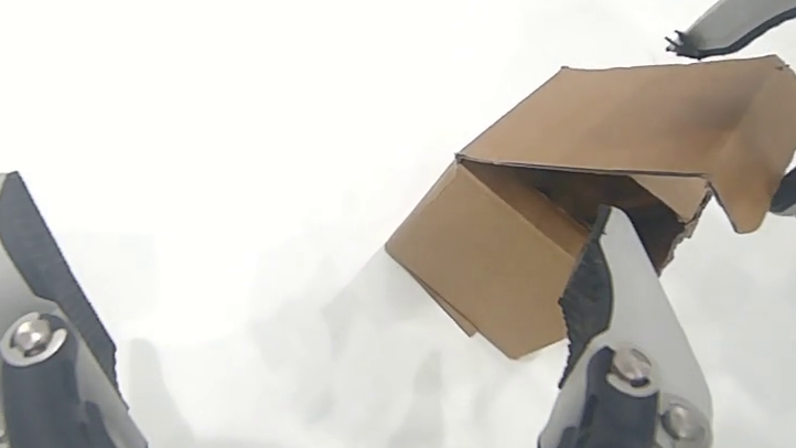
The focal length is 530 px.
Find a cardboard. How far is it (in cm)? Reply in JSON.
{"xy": [647, 142], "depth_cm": 14.6}
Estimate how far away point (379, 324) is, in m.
0.24
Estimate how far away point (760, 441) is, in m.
0.25
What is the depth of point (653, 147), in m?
0.14
